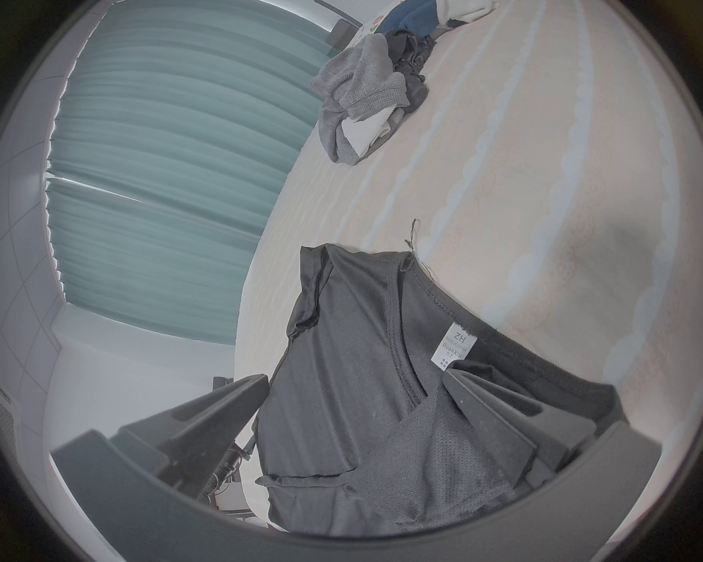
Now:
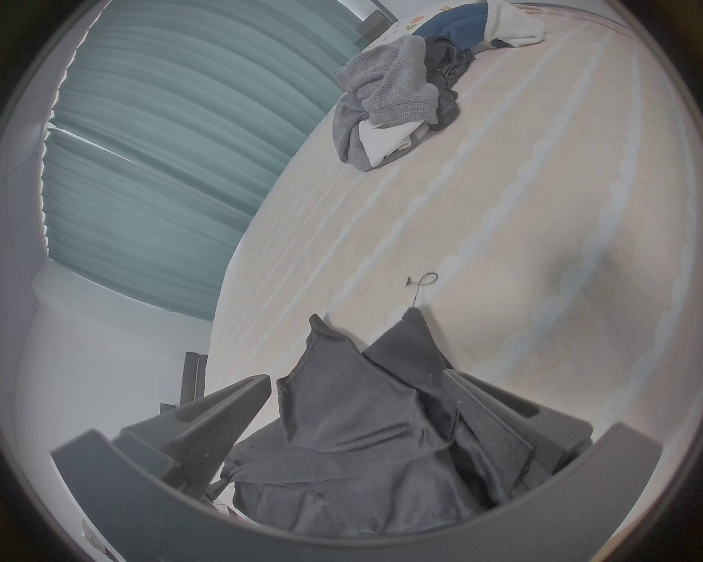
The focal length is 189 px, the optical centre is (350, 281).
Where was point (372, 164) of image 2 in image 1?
[359, 154]
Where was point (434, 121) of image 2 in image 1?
[406, 103]
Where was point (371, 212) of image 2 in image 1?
[364, 196]
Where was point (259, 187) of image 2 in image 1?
[262, 207]
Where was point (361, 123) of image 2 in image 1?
[343, 122]
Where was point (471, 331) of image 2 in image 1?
[474, 269]
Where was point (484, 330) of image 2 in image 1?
[487, 265]
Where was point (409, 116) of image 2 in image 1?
[382, 103]
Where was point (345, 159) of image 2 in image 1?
[335, 159]
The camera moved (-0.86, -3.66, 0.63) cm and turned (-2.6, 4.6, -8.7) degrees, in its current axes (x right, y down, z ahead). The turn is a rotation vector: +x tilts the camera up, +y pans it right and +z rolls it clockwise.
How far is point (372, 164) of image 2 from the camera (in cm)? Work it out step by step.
Same point in image 1: (359, 154)
Lens distortion: too large to triangulate
Depth by eye ~ 25.1 cm
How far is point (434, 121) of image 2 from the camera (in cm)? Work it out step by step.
Same point in image 1: (406, 103)
Lens distortion: too large to triangulate
Depth by eye ~ 18.0 cm
